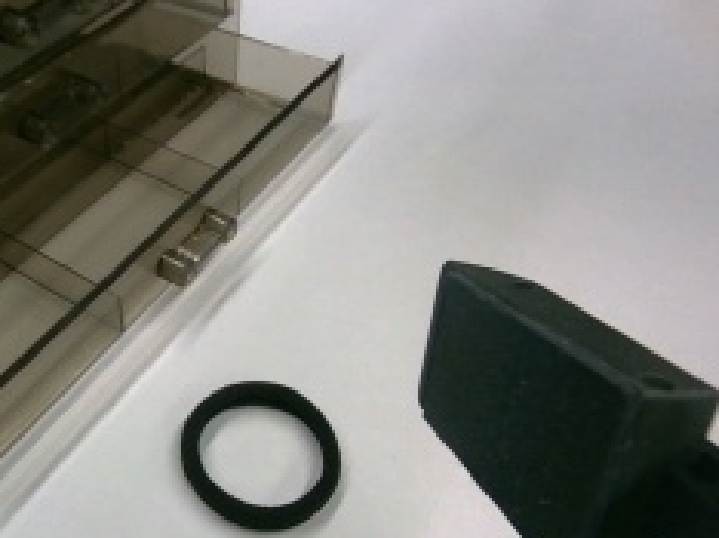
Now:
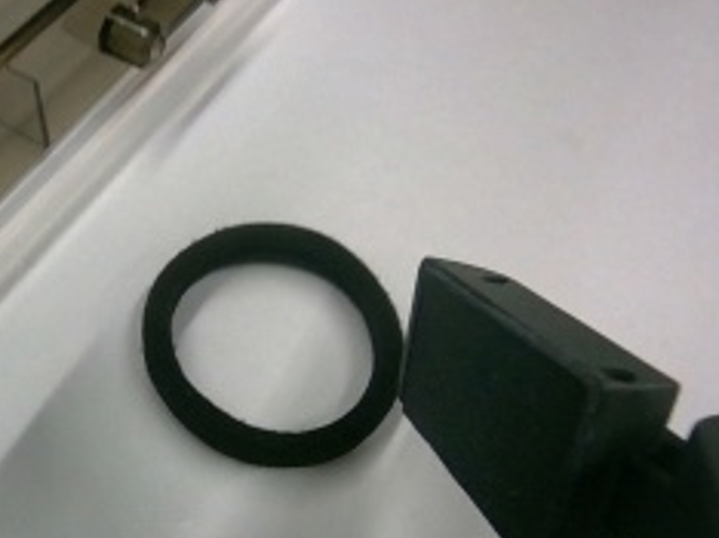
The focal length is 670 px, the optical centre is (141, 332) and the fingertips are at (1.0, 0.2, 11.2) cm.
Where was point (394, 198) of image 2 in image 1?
[341, 364]
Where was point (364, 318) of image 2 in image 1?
[318, 440]
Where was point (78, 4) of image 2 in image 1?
[147, 251]
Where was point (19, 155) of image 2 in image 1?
[105, 336]
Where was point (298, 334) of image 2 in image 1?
[278, 452]
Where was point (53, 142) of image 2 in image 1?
[126, 328]
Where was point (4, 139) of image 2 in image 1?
[95, 325]
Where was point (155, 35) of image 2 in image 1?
[189, 266]
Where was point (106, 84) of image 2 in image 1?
[156, 294]
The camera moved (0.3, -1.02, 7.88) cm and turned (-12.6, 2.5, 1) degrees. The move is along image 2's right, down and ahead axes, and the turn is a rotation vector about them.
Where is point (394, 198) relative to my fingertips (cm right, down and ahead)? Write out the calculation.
Same point in image 1: (341, 364)
Lens distortion: small
With the camera's turn undone = (341, 364) rotated by (12.6, -2.5, -1) degrees = (311, 213)
Shift in x = 311 - 394 = -83 px
Pixels from centre = 311 - 141 = 170 px
Depth = (focal length × move right - pixels from centre × move ahead) / shift = (670 × 0.3 - 170 × 7.88) / (-83) = (201 - 1339.6) / (-83) = -1138.6 / (-83) = 13.7 cm
Right of the camera = (x - centre x) × depth / focal length = (394 - 141) × 13.7 / 670 = 5.2 cm
Down from the camera = (y - centre y) × depth / focal length = (198 - 332) × 13.7 / 670 = -2.7 cm
From the fingertips = (right, down, depth) - fingertips = (5.2, -2.7, 13.7) - (1.0, 0.2, 11.2) = (4.2, -2.9, 2.5) cm
Between the fingers? no
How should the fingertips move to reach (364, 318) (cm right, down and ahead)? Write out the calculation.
Same point in image 1: (318, 440)
Lens distortion: small
With the camera's turn undone = (318, 440) rotated by (12.6, -2.5, -1) degrees = (286, 289)
Shift in x = 286 - 364 = -78 px
Pixels from centre = 286 - 141 = 145 px
Depth = (focal length × move right - pixels from centre × move ahead) / shift = (670 × 0.3 - 145 × 7.88) / (-78) = (201 - 1142.6) / (-78) = -941.6 / (-78) = 12.1 cm
Right of the camera = (x - centre x) × depth / focal length = (364 - 141) × 12.1 / 670 = 4.0 cm
Down from the camera = (y - centre y) × depth / focal length = (318 - 332) × 12.1 / 670 = -0.3 cm
From the fingertips = (right, down, depth) - fingertips = (4.0, -0.3, 12.1) - (1.0, 0.2, 11.2) = (3.0, -0.5, 0.9) cm
Between the fingers? maybe
